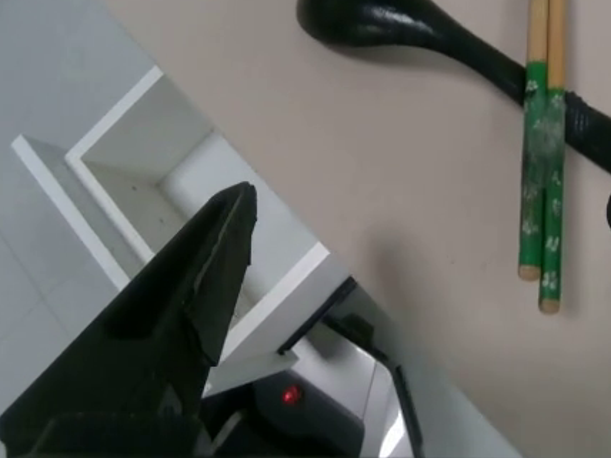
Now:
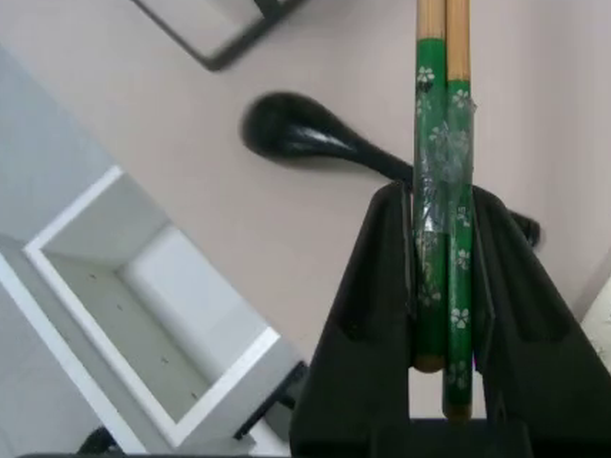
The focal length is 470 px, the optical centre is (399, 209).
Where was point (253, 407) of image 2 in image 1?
[297, 324]
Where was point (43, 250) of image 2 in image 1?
[84, 159]
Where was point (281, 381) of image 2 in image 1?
[326, 300]
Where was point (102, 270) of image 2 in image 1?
[143, 182]
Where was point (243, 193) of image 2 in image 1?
[302, 91]
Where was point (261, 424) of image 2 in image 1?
[304, 341]
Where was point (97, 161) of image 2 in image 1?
[133, 70]
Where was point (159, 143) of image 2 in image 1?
[198, 28]
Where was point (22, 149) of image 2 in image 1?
[58, 55]
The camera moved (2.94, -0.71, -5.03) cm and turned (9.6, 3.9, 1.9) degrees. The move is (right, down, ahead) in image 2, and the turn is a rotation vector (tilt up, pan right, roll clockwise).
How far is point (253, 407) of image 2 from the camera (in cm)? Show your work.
Same point in image 1: (297, 324)
Lens distortion: small
With the camera's turn undone = (297, 324) rotated by (-9.6, -3.9, -1.9) degrees = (261, 419)
Parallax in y = 419 - 407 = 12 px
Pixels from centre = 419 - 209 = 210 px
Depth = (focal length * move down - pixels from centre * move ahead) / parallax = (470 * (-0.71) - 210 * (-5.03)) / 12 = (-333.7 - (-1056.3)) / 12 = 722.6 / 12 = 60.2 cm
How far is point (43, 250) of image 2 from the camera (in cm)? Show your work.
Same point in image 1: (84, 159)
Lens distortion: small
With the camera's turn undone = (84, 159) rotated by (-9.6, -3.9, -1.9) degrees = (36, 249)
Parallax in x = 36 - 43 = -7 px, too small to triangulate
Depth by eye ~ 59.1 cm
